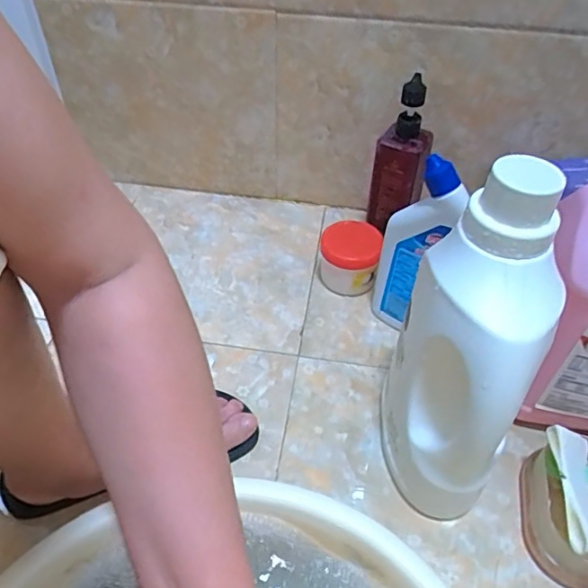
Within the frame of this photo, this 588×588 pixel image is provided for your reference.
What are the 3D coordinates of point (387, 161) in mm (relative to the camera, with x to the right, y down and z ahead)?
(122, -173, 687)

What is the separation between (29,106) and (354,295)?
1.741 ft

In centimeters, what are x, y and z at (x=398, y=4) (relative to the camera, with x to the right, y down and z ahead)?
(12.7, -35.0, 63.8)

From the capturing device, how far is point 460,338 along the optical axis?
1.234ft

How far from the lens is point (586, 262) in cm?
43.0

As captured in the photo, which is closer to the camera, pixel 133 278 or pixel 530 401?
pixel 133 278

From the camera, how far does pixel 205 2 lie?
0.648m

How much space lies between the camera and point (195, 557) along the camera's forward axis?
269 mm

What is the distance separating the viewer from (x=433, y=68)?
0.674 m

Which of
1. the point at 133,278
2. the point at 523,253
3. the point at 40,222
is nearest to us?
the point at 40,222

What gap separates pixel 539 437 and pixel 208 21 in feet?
2.040

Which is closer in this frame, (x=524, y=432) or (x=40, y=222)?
(x=40, y=222)

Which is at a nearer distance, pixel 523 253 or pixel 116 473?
pixel 116 473

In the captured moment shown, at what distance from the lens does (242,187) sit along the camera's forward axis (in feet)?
2.753

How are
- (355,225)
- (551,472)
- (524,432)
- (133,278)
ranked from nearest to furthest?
1. (133,278)
2. (551,472)
3. (524,432)
4. (355,225)

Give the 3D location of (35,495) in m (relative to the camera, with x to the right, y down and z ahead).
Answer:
(-0.228, 0.178, 0.466)

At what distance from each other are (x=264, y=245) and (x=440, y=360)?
42.4 centimetres

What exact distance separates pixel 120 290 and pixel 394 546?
24.4cm

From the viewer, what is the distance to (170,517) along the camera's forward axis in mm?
273

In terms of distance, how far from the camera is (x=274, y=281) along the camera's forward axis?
0.720 m

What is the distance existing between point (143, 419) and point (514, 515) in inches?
15.68

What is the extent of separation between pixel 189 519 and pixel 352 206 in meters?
0.634

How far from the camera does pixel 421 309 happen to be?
434 millimetres
